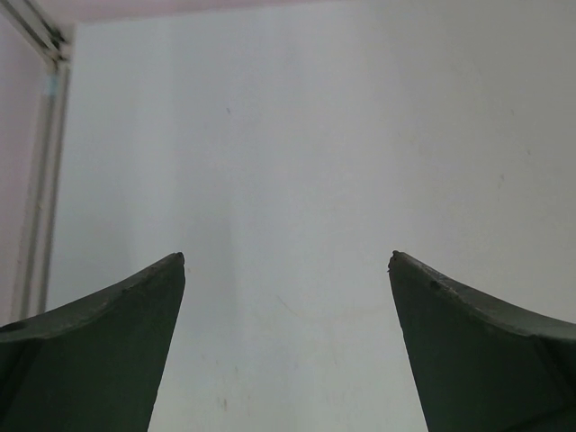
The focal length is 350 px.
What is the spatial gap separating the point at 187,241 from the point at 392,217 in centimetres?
21.0

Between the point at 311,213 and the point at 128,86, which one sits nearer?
the point at 311,213

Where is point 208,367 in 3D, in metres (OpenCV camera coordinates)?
(-0.076, 0.136, 0.320)

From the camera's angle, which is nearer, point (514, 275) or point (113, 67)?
point (514, 275)

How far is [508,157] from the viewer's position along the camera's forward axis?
14.92 inches

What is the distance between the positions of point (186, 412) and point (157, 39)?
1.376ft

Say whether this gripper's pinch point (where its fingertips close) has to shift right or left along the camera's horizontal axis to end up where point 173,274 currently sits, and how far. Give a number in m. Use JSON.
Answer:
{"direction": "left", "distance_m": 0.043}

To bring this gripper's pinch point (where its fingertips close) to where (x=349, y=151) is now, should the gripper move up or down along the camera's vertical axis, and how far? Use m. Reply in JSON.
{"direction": "up", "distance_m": 0.091}

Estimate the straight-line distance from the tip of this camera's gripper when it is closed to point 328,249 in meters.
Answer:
0.206

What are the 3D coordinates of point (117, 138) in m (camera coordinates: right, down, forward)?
(-0.195, -0.090, 0.391)

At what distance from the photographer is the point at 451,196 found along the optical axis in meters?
0.366

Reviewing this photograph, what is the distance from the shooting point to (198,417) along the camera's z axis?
1.012 ft

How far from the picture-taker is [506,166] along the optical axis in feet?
1.233

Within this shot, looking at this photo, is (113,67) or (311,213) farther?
(113,67)

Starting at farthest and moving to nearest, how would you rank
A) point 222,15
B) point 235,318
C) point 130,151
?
point 222,15, point 130,151, point 235,318

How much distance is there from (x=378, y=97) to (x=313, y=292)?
0.233 m

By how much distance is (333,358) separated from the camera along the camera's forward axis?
321 millimetres

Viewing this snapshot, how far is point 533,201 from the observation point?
0.364 meters

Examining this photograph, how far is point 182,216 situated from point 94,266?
0.326 ft

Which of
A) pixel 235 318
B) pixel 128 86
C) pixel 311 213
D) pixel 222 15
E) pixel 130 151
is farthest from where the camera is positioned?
pixel 222 15

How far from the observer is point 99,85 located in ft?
1.352

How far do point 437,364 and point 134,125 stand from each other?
39.6cm

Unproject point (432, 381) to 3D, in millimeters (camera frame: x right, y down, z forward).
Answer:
(43, 49, 105)

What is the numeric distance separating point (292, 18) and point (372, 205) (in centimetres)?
26.3

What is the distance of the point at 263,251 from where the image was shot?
35.1 cm

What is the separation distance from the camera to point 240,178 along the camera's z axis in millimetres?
375

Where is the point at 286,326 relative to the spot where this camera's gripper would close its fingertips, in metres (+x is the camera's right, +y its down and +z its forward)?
(-0.002, 0.083, 0.181)
